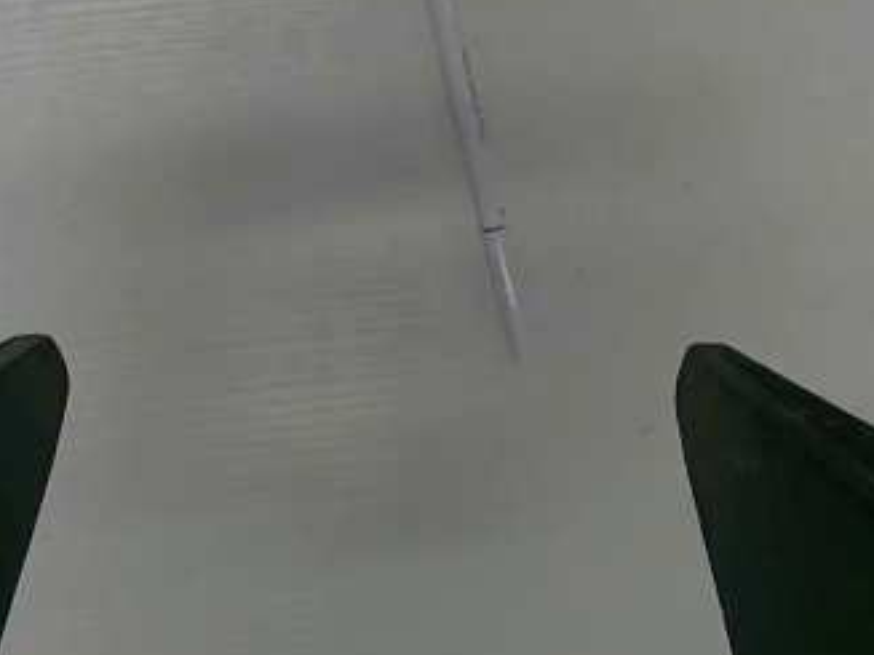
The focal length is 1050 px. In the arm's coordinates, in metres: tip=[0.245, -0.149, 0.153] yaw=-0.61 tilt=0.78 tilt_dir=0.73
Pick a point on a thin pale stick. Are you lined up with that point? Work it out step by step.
Thin pale stick: pixel (461, 94)
Where the gripper would land if it went straight down: (275, 238)
Offset right in the picture ≈ 0.050 m
Offset up in the picture ≈ 0.040 m
Picture right, in the arm's axes = (cos(yaw), sin(yaw)) = (cos(-0.61), sin(-0.61)) = (0.820, -0.573)
Picture up, in the arm's axes = (-sin(yaw), cos(yaw)) = (0.573, 0.820)
Move = offset right × picture right + offset up × picture up = 0.050 × (0.820, -0.573) + 0.040 × (0.573, 0.820) = (0.064, 0.004) m
New position = tip + move = (0.245, -0.149) + (0.064, 0.004) = (0.309, -0.145) m
Length of the move = √(0.064² + 0.004²) = 0.064 m
Lined up (within 0.02 m)? 0.064 ≥ 0.02, so no
